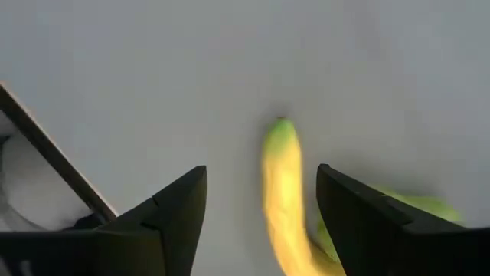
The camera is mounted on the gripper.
**Question:** What is the depth gap between the gripper fingertips and the banana @ x=283, y=188, along the approach direction only? Roughly is fine.
**Answer:** 4 inches

**Question:** which way to nudge the arm for the banana @ x=283, y=188, left or right
**Answer:** right

